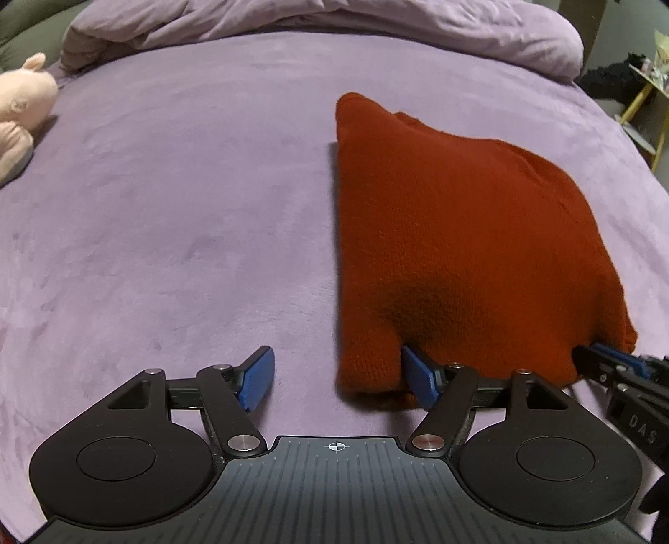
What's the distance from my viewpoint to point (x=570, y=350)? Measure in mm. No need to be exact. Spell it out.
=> One hundred fifty-nine millimetres
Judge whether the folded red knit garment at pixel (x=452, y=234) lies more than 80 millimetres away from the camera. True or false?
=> True
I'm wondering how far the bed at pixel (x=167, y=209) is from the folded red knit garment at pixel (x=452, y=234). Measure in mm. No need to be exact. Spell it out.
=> Two hundred twenty-four millimetres
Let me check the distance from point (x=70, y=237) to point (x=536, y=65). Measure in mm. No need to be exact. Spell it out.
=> One thousand three millimetres
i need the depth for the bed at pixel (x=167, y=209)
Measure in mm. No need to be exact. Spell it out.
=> Two hundred thirty-eight millimetres
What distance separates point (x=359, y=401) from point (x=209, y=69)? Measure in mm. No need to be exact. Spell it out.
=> Five hundred seventy-one millimetres
